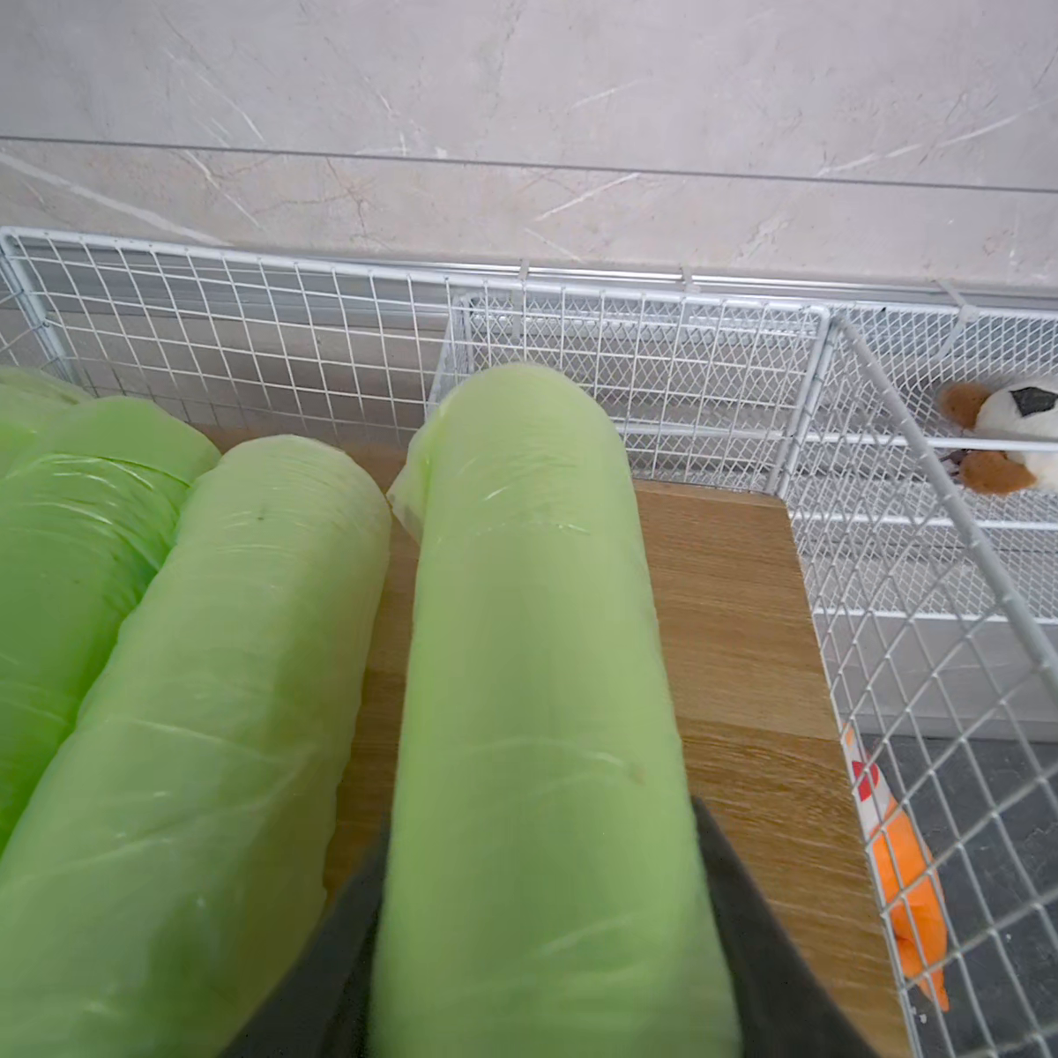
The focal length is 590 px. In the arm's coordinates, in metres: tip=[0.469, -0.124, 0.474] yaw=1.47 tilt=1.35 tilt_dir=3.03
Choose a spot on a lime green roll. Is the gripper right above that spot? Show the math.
Lime green roll: at (152, 905)
Spot straight below the gripper: (547, 840)
Error right in the picture ~ -0.056 m
Error up in the picture ~ -0.011 m
Picture right, in the arm's axes = (cos(yaw), sin(yaw)) = (cos(1.47), sin(1.47)) = (0.101, 0.995)
Picture up, in the arm's axes = (-sin(yaw), cos(yaw)) = (-0.995, 0.101)
Move = error right * picture right + error up * picture up = -0.056 * (0.101, 0.995) + (-0.011) * (-0.995, 0.101) = (0.005, -0.057) m
Goal = tip + move = (0.469, -0.124) + (0.005, -0.057) = (0.474, -0.181) m
Distance to move = sqrt(0.005**2 + (-0.057)**2) = 0.057 m
Lined up (within 0.02 m)? 0.057 >= 0.02, so no
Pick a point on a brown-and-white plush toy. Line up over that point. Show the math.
Brown-and-white plush toy: at (1039, 409)
Spot straight below the gripper: (547, 840)
Error right in the picture ~ 0.244 m
Error up in the picture ~ 0.212 m
Picture right, in the arm's axes = (cos(yaw), sin(yaw)) = (cos(1.47), sin(1.47)) = (0.101, 0.995)
Picture up, in the arm's axes = (-sin(yaw), cos(yaw)) = (-0.995, 0.101)
Move = error right * picture right + error up * picture up = 0.244 * (0.101, 0.995) + 0.212 * (-0.995, 0.101) = (-0.186, 0.264) m
Goal = tip + move = (0.469, -0.124) + (-0.186, 0.264) = (0.283, 0.140) m
Distance to move = sqrt((-0.186)**2 + 0.264**2) = 0.323 m
Lined up to begin with (within 0.02 m)? 0.323 >= 0.02, so no
